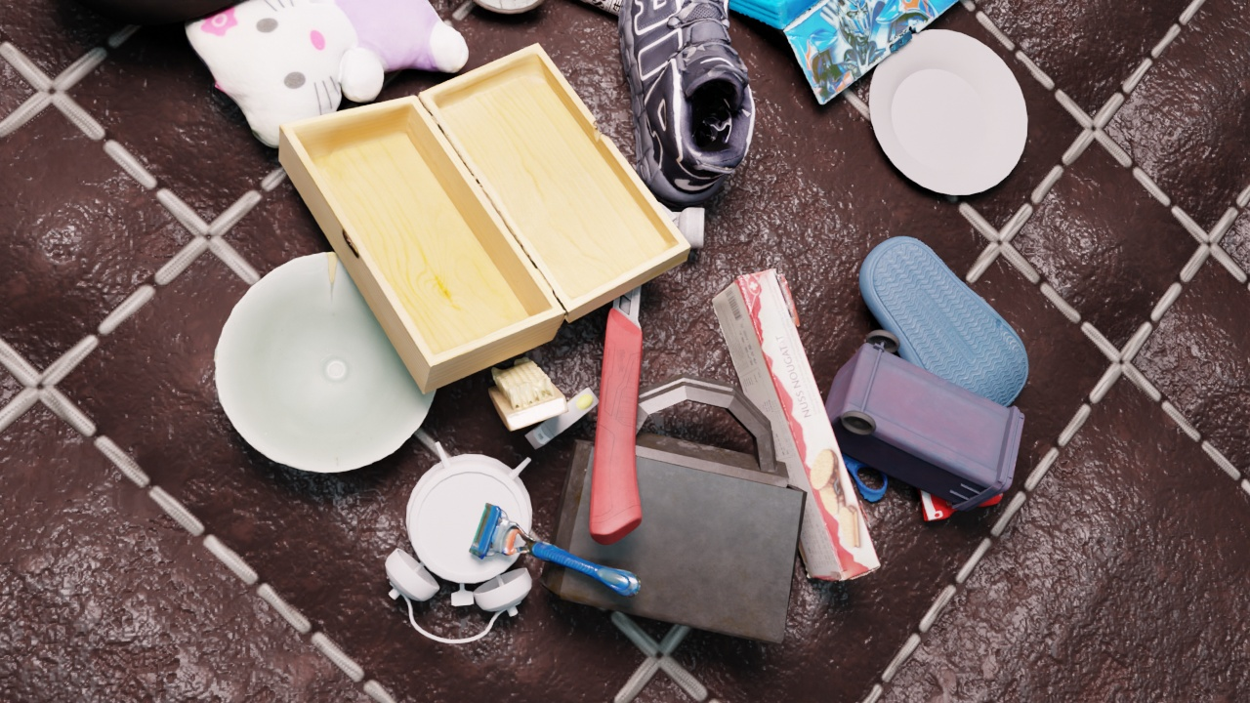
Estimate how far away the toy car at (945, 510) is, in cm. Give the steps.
Edges: (919, 492), (1004, 496)
True size parallel to the image plane: about 8.0 cm
Apparent size = sqrt((1004 - 919)^2 + (496 - 492)^2) = 85 px
Focal length: about 900 px
Distance = focal length * true size / apparent size = 900 * 8.0 / 85 = 84.7 cm
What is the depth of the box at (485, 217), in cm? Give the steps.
Edges: (399, 98), (547, 342)
True size parallel to the image plane: about 23.7 cm
Apparent size = sqrt((547 - 399)^2 + (342 - 98)^2) = 285 px
Distance = focal length * true size / apparent size = 900 * 23.7 / 285 = 74.8 cm
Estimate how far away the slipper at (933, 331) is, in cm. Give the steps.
Edges: (865, 256), (1016, 399)
True size parallel to the image plane: about 19.7 cm
Apparent size = sqrt((1016 - 865)^2 + (399 - 256)^2) = 208 px
Distance = focal length * true size / apparent size = 900 * 19.7 / 208 = 85.2 cm
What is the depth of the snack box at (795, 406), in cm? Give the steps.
Edges: (742, 276), (845, 581)
True size parallel to the image plane: about 28.6 cm
Apparent size = sqrt((845 - 742)^2 + (581 - 276)^2) = 322 px
Distance = focal length * true size / apparent size = 900 * 28.6 / 322 = 79.9 cm
